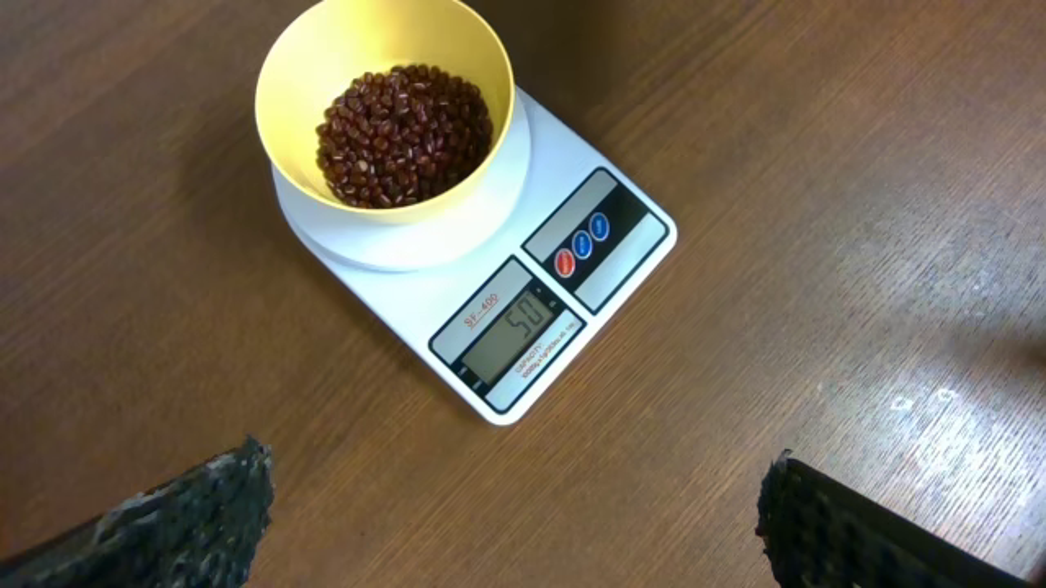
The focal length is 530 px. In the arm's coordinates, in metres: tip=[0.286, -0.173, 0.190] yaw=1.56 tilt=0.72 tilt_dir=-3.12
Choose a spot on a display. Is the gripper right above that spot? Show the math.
Display: pixel (525, 319)
Going straight down, the gripper lands at: (531, 453)
Gap right in the picture ≈ -0.003 m
Gap up in the picture ≈ 0.070 m
Picture right, in the arm's axes = (cos(yaw), sin(yaw)) = (cos(1.56), sin(1.56)) = (0.011, 1.000)
Picture up, in the arm's axes = (-sin(yaw), cos(yaw)) = (-1.000, 0.011)
Move = gap right × picture right + gap up × picture up = -0.003 × (0.011, 1.000) + 0.070 × (-1.000, 0.011) = (-0.070, -0.002) m
Target = tip + move = (0.286, -0.173) + (-0.070, -0.002) = (0.216, -0.175) m
Length of the move = √((-0.070)² + (-0.002)²) = 0.070 m
Lined up (within 0.02 m)? 0.070 ≥ 0.02, so no
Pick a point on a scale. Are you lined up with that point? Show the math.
Scale: pixel (496, 283)
Going straight down, the gripper lands at: (531, 453)
Gap right in the picture ≈ -0.019 m
Gap up in the picture ≈ 0.089 m
Picture right, in the arm's axes = (cos(yaw), sin(yaw)) = (cos(1.56), sin(1.56)) = (0.011, 1.000)
Picture up, in the arm's axes = (-sin(yaw), cos(yaw)) = (-1.000, 0.011)
Move = gap right × picture right + gap up × picture up = -0.019 × (0.011, 1.000) + 0.089 × (-1.000, 0.011) = (-0.089, -0.018) m
Target = tip + move = (0.286, -0.173) + (-0.089, -0.018) = (0.197, -0.191) m
Length of the move = √((-0.089)² + (-0.018)²) = 0.091 m
Lined up (within 0.02 m)? 0.091 ≥ 0.02, so no
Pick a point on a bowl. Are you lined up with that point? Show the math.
Bowl: pixel (353, 38)
Going straight down, the gripper lands at: (531, 453)
Gap right in the picture ≈ -0.092 m
Gap up in the picture ≈ 0.208 m
Picture right, in the arm's axes = (cos(yaw), sin(yaw)) = (cos(1.56), sin(1.56)) = (0.011, 1.000)
Picture up, in the arm's axes = (-sin(yaw), cos(yaw)) = (-1.000, 0.011)
Move = gap right × picture right + gap up × picture up = -0.092 × (0.011, 1.000) + 0.208 × (-1.000, 0.011) = (-0.209, -0.090) m
Target = tip + move = (0.286, -0.173) + (-0.209, -0.090) = (0.077, -0.263) m
Length of the move = √((-0.209)² + (-0.090)²) = 0.228 m
Lined up (within 0.02 m)? 0.228 ≥ 0.02, so no
